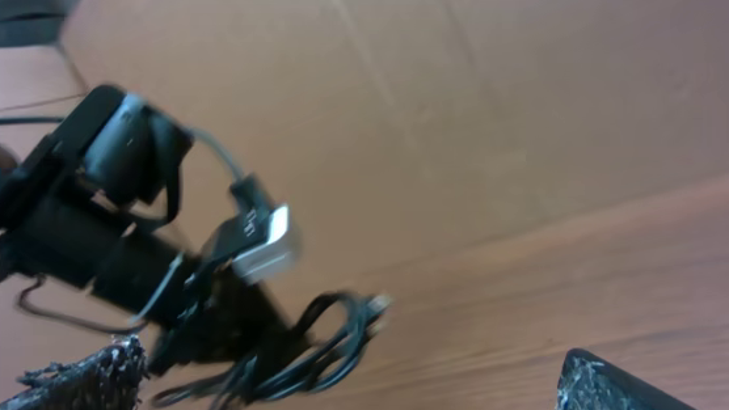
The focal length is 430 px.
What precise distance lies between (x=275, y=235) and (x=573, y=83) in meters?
0.448

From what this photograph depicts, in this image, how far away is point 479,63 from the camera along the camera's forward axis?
576 mm

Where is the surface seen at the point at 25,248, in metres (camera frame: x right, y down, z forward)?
(-0.203, 0.026, 0.247)

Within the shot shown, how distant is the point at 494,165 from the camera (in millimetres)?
626

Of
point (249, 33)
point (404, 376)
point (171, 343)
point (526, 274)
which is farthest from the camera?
point (249, 33)

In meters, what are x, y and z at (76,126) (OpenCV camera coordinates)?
(-0.179, -0.049, 0.260)

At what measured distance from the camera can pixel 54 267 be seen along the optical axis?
0.833 ft

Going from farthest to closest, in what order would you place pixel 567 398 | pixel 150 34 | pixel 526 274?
pixel 150 34
pixel 526 274
pixel 567 398

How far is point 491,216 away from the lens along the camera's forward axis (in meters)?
0.663

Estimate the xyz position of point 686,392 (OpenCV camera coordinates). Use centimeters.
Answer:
(22.3, 13.0, 29.5)

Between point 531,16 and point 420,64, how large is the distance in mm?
155

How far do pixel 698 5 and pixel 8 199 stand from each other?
2.066 ft

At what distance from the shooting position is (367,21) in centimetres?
62.2

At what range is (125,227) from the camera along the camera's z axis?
27.4cm

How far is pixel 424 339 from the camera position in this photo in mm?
518

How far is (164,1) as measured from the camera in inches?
30.65

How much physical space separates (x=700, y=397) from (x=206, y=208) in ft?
2.955

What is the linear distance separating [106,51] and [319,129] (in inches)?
21.39

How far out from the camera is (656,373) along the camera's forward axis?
1.046ft

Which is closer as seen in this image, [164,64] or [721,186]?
[721,186]

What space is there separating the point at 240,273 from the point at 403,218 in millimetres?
478

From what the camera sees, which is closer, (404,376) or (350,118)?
(404,376)

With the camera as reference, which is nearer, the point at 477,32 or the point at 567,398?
the point at 567,398
